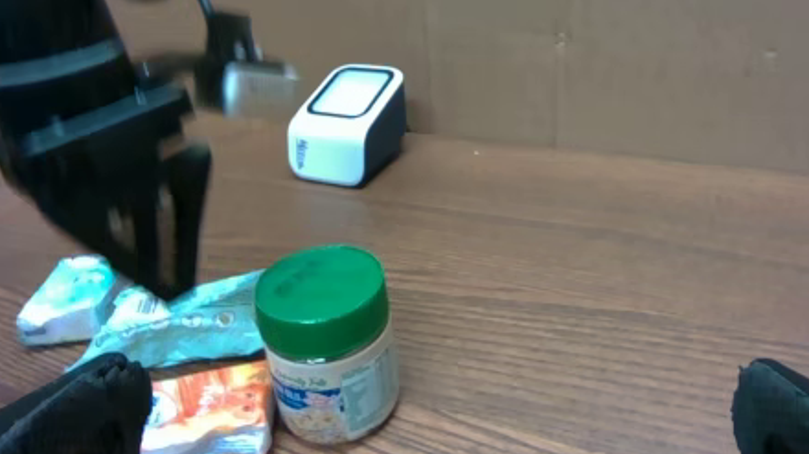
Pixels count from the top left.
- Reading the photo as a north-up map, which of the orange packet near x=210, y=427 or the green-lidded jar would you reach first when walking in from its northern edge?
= the green-lidded jar
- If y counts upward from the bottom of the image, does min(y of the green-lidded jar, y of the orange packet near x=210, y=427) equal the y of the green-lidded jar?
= no
